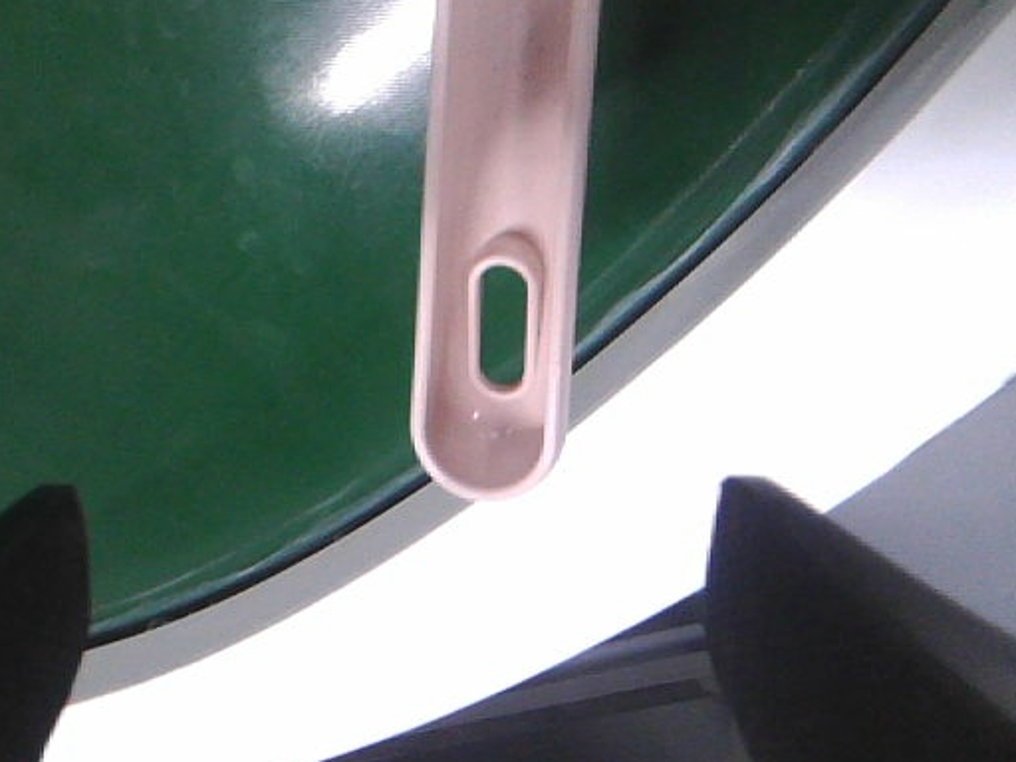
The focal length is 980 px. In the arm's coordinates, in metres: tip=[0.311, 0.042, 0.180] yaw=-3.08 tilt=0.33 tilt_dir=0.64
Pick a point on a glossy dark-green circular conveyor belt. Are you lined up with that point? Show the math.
Glossy dark-green circular conveyor belt: at (112, 108)
Spot straight below the gripper: (516, 232)
Error right in the image ≈ -0.133 m
Error up in the image ≈ -0.019 m (measured parallel to the ground, though from here the point appears above the landing spot)
Image right, in the arm's axes = (cos(yaw), sin(yaw)) = (cos(-3.08), sin(-3.08)) = (-0.998, -0.062)
Image up, in the arm's axes = (-sin(yaw), cos(yaw)) = (0.062, -0.998)
Move = error right × image right + error up × image up = -0.133 × (-0.998, -0.062) + (-0.019) × (0.062, -0.998) = (0.132, 0.027) m
Goal = tip + move = (0.311, 0.042) + (0.132, 0.027) = (0.443, 0.069) m
Distance to move = √(0.132² + 0.027²) = 0.135 m
Lined up (within 0.02 m)? 0.135 ≥ 0.02, so no
